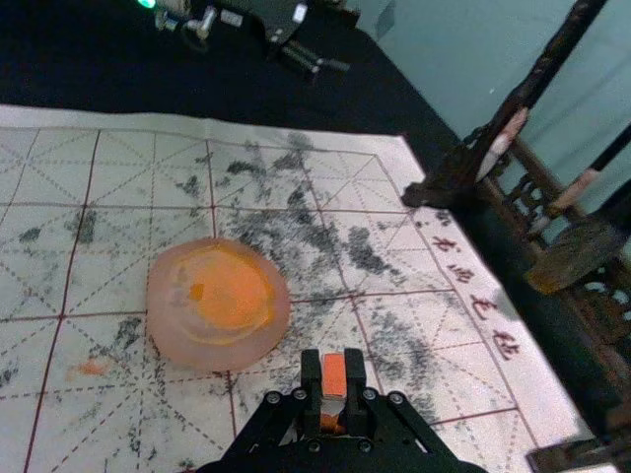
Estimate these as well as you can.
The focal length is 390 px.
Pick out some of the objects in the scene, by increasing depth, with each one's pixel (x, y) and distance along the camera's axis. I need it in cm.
calligraphy brush: [596, 237]; 23.8 cm
round translucent dish: [213, 304]; 25.9 cm
dark wooden brush rack: [599, 304]; 26.1 cm
calligraphy brush: [573, 193]; 27.0 cm

